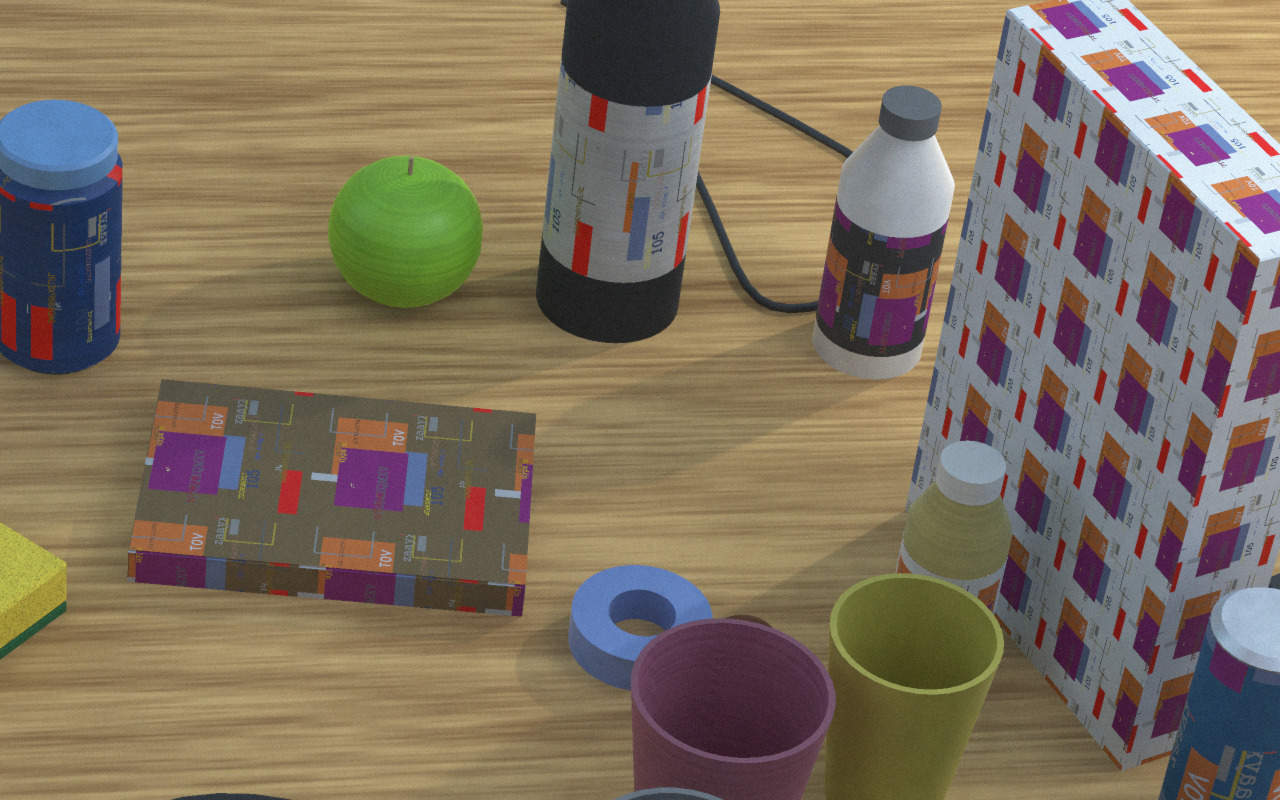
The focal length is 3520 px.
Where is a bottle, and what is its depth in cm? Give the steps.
Location: (886, 242)
Endpoints: (832, 221), (943, 242)
Size in the image = √((943 − 832)² + (242 − 221)²) = 113 px
Real size ≈ 5.7 cm
Depth = focal length × real size / size in the image = 3520 × 5.7 / 113 = 177.6 cm
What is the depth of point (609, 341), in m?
1.832
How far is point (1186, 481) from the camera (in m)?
1.522
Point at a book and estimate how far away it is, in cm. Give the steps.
Location: (335, 498)
Endpoints: (142, 480), (529, 514)
Size in the image = √((529 − 142)² + (514 − 480)²) = 388 px
Real size ≈ 18.5 cm
Depth = focal length × real size / size in the image = 3520 × 18.5 / 388 = 167.8 cm
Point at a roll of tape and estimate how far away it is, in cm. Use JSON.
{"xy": [622, 603], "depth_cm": 166.2}
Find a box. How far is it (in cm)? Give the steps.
Location: (1116, 358)
Endpoints: (1058, 694), (1187, 57)
Size in the image = √((1187 − 1058)² + (694 − 57)²) = 650 px
Real size ≈ 31.3 cm
Depth = focal length × real size / size in the image = 3520 × 31.3 / 650 = 169.5 cm
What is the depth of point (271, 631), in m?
1.639
